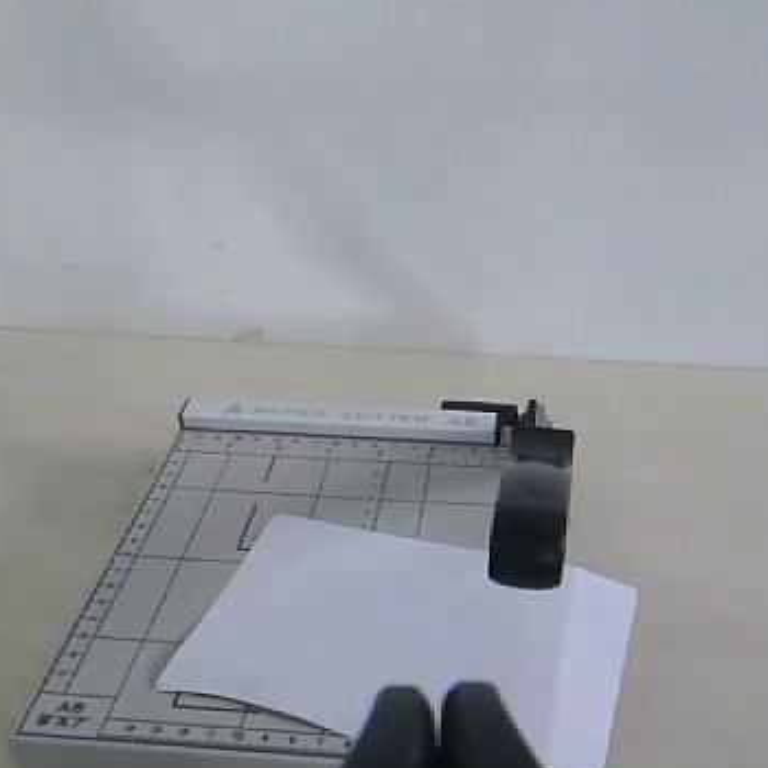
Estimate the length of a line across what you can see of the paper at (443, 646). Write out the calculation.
Physical span ≈ 17.1 cm
Opposite edges: (213, 603), (618, 680)
Apparent span = sqrt((618 - 213)^2 + (680 - 603)^2) = 412 px
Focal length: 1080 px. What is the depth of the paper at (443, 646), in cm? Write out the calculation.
Distance from the camera = focal length * physical span / apparent span = 1080 * 17.1 / 412 = 44.8 cm
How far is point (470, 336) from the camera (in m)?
0.700
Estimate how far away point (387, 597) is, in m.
0.457
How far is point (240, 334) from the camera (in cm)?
72.2
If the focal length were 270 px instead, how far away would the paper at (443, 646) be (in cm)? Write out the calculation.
Distance from the camera = focal length * physical span / apparent span = 270 * 17.1 / 412 = 11.2 cm
